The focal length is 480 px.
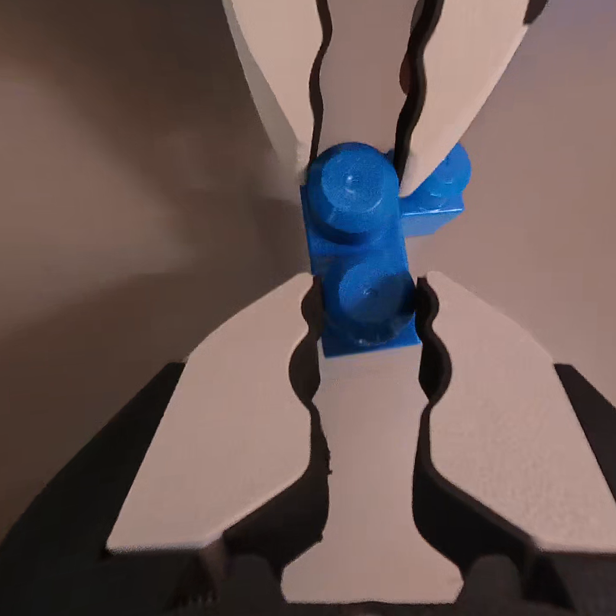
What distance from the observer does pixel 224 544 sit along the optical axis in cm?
6.5

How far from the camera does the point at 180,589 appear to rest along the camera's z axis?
0.061 metres

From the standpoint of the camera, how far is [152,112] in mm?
239

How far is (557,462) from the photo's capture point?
0.069 metres

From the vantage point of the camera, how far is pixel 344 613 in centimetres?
5.2

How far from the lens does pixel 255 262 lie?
236mm

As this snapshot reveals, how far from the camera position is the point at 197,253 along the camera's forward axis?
234 millimetres

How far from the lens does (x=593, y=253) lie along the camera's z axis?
0.252 metres
